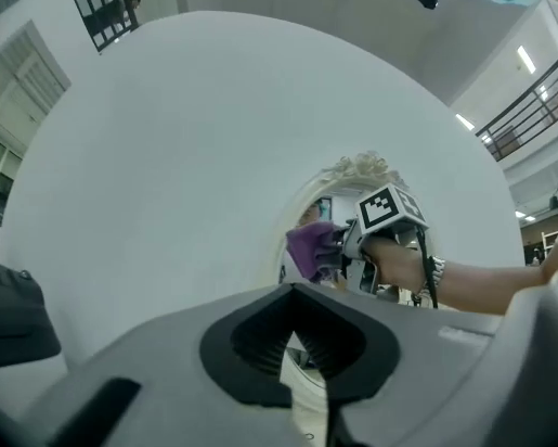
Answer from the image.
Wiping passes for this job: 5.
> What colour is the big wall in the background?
White
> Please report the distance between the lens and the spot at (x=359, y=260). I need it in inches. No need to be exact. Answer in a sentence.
The depth is 9 inches.
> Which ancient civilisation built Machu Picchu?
Machu Picchu was built by the Inca in the fifteenth century.
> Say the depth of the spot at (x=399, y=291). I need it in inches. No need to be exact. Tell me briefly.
Estimated at 8 inches.
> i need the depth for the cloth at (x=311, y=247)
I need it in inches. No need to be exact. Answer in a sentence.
The depth is 13 inches.
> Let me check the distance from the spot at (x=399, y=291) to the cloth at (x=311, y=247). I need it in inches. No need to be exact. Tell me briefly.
Just about 7 inches.
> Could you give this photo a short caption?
Wiping an ornate mirror
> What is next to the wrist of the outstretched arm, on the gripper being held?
A cube with black-and-white markers
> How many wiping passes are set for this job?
5 passes
